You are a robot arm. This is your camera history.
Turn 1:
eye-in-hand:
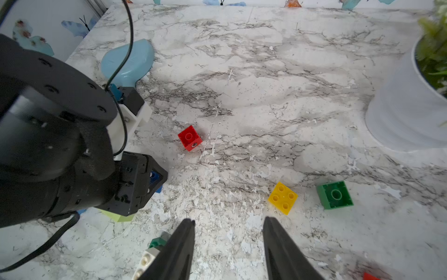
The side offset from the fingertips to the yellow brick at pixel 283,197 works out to 8.4 cm to the right.
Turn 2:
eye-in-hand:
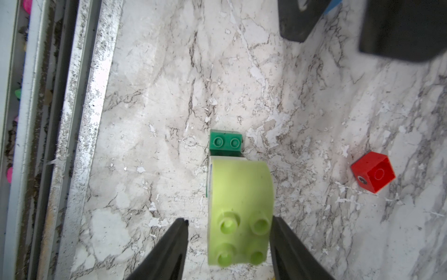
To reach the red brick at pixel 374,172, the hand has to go right.
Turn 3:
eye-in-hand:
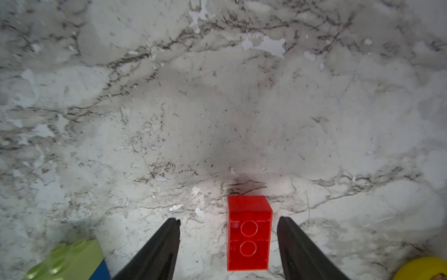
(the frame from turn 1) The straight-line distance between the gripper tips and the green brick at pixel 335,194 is 20.2 cm.
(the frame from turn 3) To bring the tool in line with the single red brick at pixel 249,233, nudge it right.
